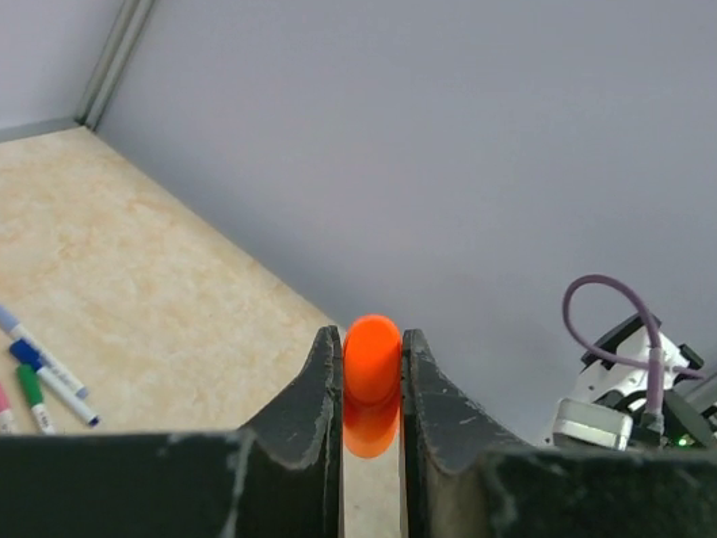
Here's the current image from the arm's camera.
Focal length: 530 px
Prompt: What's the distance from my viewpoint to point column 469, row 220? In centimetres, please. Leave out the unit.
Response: 79.0

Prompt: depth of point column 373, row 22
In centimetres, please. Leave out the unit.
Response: 71.7

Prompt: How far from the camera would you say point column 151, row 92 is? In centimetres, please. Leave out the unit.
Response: 83.1

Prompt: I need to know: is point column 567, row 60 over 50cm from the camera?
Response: Yes

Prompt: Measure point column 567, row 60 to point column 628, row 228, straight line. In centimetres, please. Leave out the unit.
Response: 25.0

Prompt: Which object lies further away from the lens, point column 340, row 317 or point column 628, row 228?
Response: point column 340, row 317

